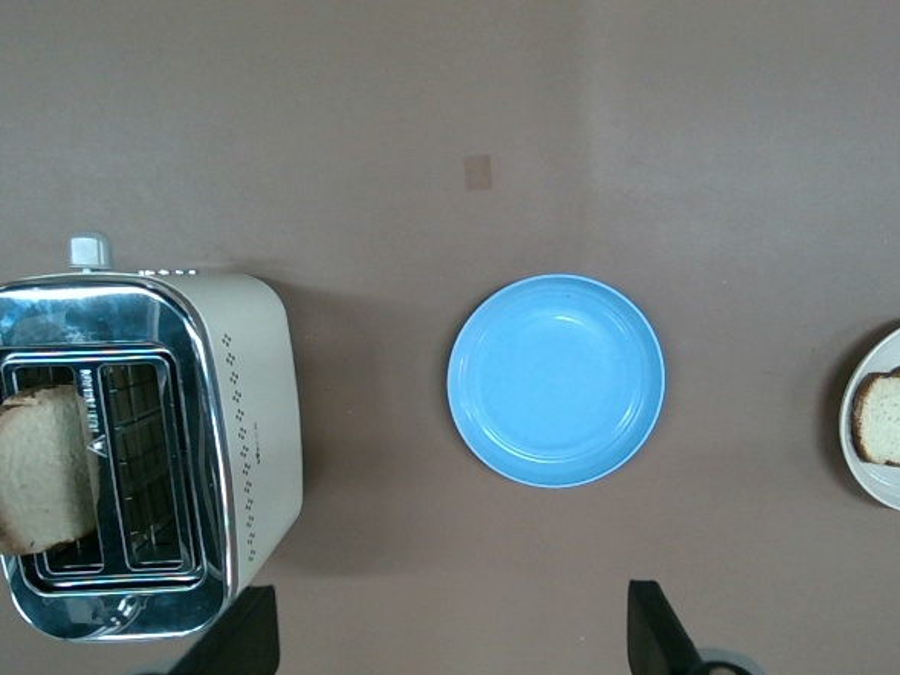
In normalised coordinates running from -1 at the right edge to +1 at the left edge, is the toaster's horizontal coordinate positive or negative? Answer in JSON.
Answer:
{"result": "positive"}
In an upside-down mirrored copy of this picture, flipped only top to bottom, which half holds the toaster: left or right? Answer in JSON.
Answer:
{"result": "left"}
